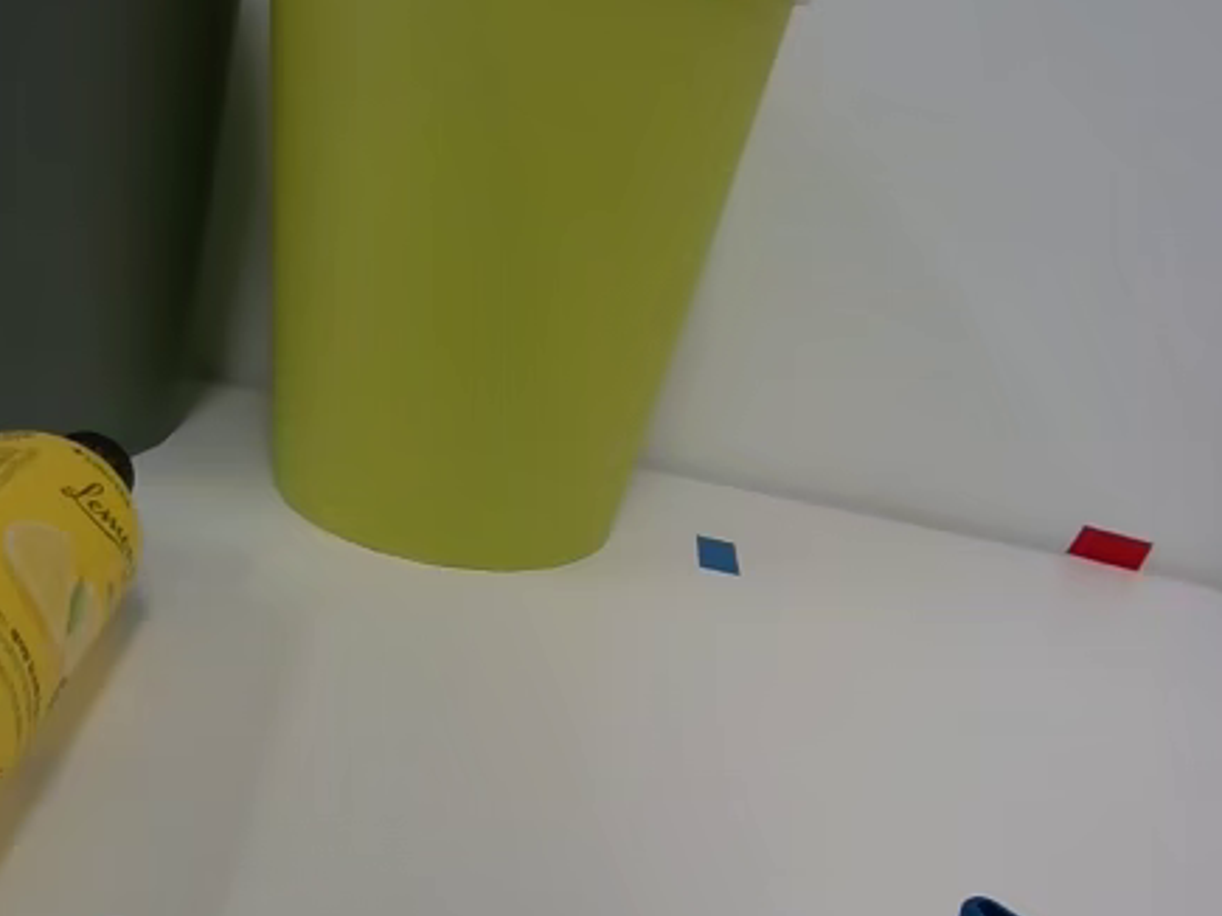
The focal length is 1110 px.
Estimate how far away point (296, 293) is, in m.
0.42
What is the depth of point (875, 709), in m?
0.41
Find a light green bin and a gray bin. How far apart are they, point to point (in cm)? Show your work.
Light green bin: at (495, 200), depth ~ 37.2 cm
Gray bin: at (54, 49), depth ~ 37.2 cm
Offset across the image ~ 16.0 cm
Depth offset = 37.2 - 37.2 = 0.0 cm
Distance = sqrt(offset across the image**2 + depth offset**2) = sqrt(16.0**2 + 0.0**2) = 16.0 cm
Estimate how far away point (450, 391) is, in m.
0.41
